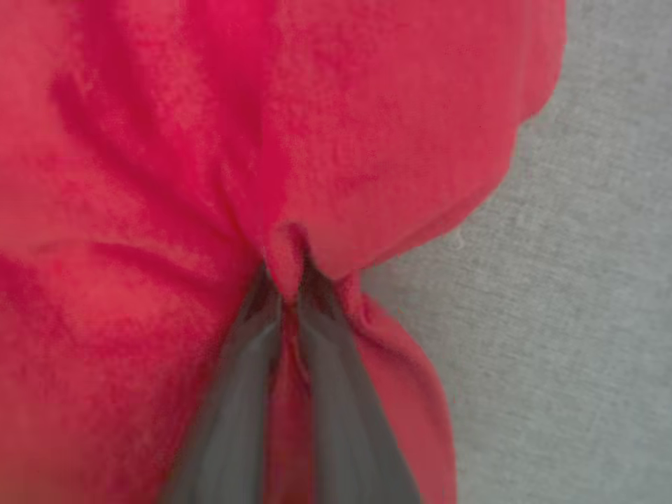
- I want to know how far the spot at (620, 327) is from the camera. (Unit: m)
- Around 0.113 metres
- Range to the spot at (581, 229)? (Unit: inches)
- Around 4.3 inches
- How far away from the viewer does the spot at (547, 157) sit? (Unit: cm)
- Around 10.5 centimetres
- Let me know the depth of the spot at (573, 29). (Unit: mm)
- Around 101 millimetres
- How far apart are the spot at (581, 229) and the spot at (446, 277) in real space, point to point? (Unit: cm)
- Around 4.3 centimetres
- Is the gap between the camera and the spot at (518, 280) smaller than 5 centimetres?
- No
